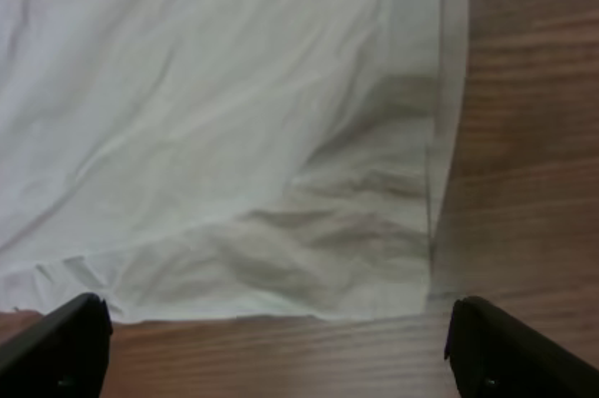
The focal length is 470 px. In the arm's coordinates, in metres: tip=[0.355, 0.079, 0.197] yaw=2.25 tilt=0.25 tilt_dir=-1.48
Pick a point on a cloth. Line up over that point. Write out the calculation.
Cloth: at (144, 73)
Where the gripper would land: (350, 114)
Error right in the picture ≈ -0.139 m
Error up in the picture ≈ 0.021 m
Picture right, in the arm's axes = (cos(yaw), sin(yaw)) = (cos(2.25), sin(2.25)) = (-0.628, 0.778)
Picture up, in the arm's axes = (-sin(yaw), cos(yaw)) = (-0.778, -0.628)
Move = error right * picture right + error up * picture up = -0.139 * (-0.628, 0.778) + 0.021 * (-0.778, -0.628) = (0.071, -0.121) m
Target = tip + move = (0.355, 0.079) + (0.071, -0.121) = (0.426, -0.042) m
Distance to move = sqrt(0.071^2 + (-0.121)^2) = 0.140 m
Lined up already (within 0.02 m)? 0.140 >= 0.02, so no
